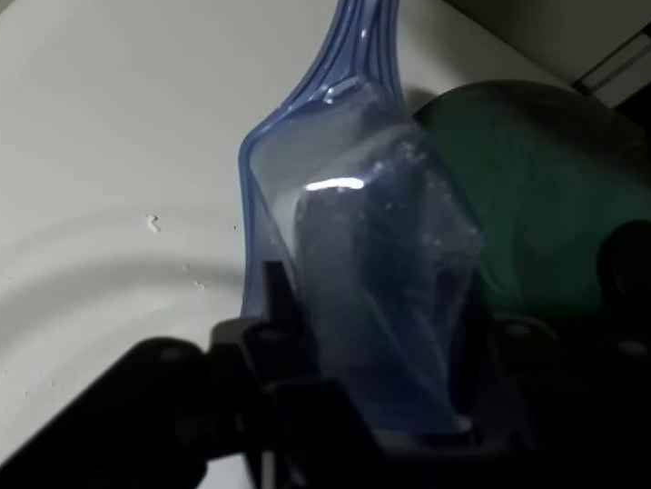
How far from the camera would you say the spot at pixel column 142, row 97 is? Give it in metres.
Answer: Estimated at 0.261 meters.
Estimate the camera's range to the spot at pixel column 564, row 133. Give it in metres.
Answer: About 0.346 meters.
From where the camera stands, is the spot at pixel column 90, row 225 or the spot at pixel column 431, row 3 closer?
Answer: I'd say the spot at pixel column 90, row 225.
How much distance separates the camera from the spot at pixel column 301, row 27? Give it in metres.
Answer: About 0.316 meters from the camera.
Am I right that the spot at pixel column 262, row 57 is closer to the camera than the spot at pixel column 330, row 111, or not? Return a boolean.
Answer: false
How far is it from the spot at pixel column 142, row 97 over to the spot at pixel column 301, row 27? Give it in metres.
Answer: About 0.094 meters, straight-line.
